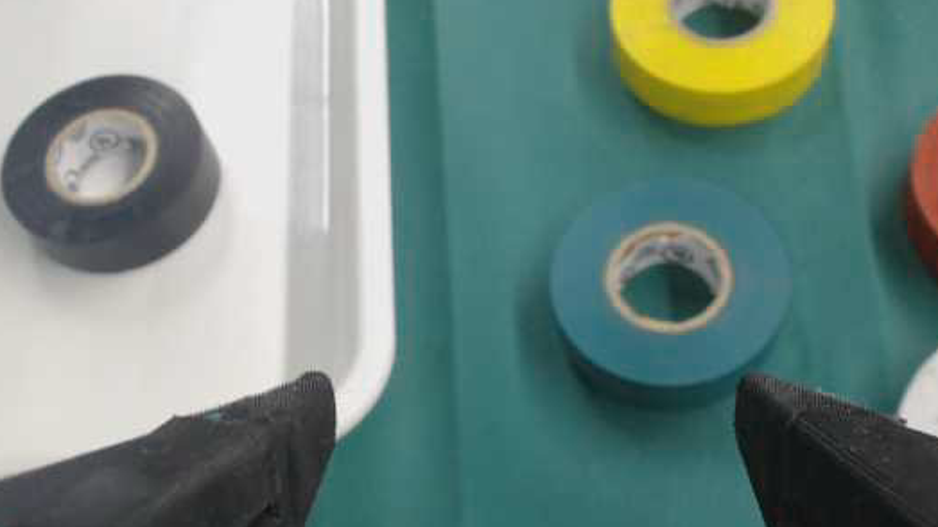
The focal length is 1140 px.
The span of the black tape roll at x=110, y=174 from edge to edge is 6.4 centimeters.
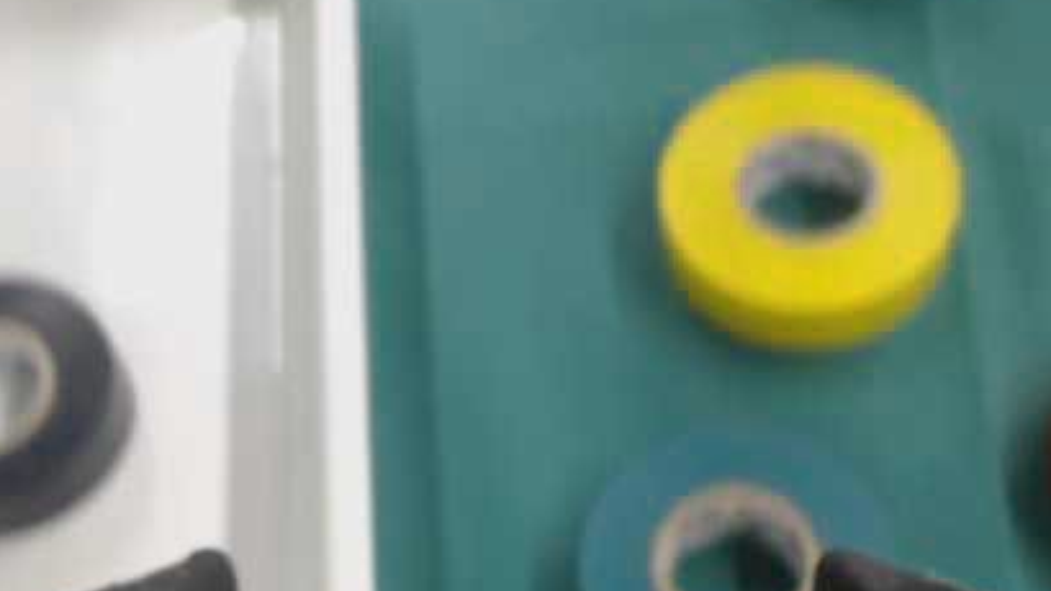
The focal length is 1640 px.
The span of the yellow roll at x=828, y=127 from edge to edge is 7.4 centimeters.
